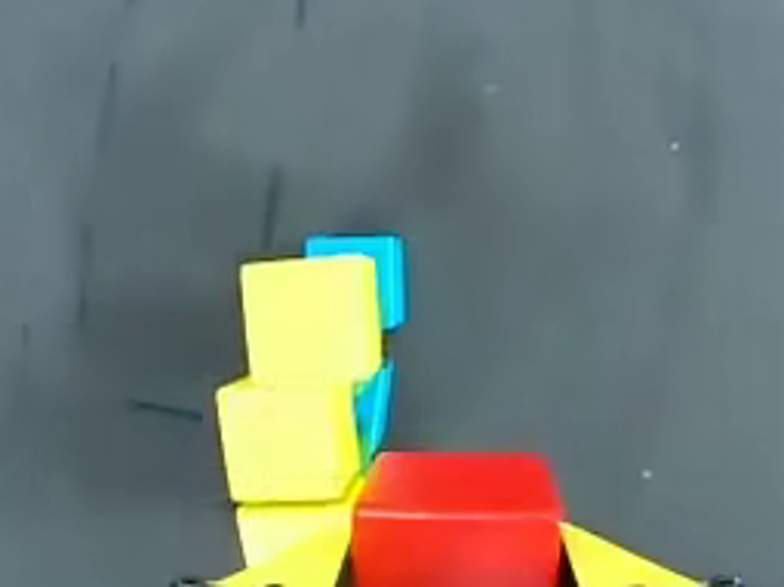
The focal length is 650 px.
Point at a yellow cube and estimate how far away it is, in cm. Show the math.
Location: (312, 305)
Endpoints: (246, 326), (378, 319)
Apparent size = √((378 - 246)² + (326 - 319)²) = 132 px
True size ≈ 3.3 cm
Depth = focal length · true size / apparent size = 650 · 3.3 / 132 = 16.2 cm
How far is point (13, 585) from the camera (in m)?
0.244
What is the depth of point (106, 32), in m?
0.244
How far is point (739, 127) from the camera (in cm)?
24.1
